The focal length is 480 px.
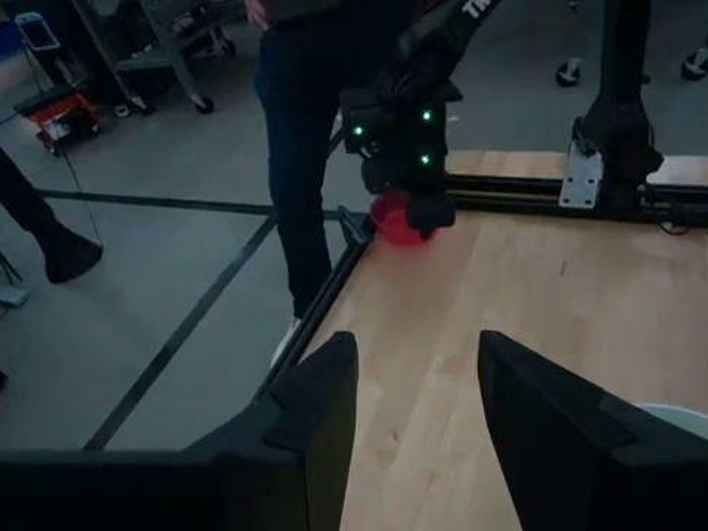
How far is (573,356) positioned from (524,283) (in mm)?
130

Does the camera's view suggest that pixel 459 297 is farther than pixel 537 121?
No

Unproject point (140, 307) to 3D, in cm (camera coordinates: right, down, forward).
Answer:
(-87.5, 17.3, 200.1)

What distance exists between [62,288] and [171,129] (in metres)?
1.52

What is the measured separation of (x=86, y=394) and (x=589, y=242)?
5.630ft

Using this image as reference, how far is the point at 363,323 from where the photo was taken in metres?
0.66

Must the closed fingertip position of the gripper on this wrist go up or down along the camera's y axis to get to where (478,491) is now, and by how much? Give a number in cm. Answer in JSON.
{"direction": "down", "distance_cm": 20.4}

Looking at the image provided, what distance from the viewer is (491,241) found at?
28.47 inches

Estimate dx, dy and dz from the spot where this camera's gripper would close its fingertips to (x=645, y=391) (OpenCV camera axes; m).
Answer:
(0.299, 0.116, 0.386)

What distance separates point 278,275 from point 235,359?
0.41m

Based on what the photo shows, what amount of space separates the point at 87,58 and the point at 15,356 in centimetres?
243.0

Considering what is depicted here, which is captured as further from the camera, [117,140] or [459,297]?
[117,140]

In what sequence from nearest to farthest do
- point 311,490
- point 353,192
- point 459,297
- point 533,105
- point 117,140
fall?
point 311,490
point 459,297
point 353,192
point 533,105
point 117,140

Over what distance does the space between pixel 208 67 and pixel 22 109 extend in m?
1.47

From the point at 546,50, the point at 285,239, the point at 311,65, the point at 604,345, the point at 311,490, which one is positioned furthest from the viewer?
the point at 546,50

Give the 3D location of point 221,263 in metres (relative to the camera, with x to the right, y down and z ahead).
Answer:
(-0.569, -0.009, 2.099)

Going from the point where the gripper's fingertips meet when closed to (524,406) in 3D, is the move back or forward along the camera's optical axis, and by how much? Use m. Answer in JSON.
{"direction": "back", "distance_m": 0.029}

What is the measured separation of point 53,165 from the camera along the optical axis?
3.30 metres

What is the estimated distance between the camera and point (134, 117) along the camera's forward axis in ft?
11.96

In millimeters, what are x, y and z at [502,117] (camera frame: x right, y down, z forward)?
(787, -786, 2497)

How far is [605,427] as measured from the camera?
62mm

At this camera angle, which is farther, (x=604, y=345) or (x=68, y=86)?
(x=68, y=86)

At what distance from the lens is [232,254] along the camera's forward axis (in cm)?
212.8

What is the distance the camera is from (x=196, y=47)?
409.3cm

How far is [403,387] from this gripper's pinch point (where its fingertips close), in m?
0.48

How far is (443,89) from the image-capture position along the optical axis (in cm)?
54.7

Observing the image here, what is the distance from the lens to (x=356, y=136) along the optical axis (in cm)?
57.4
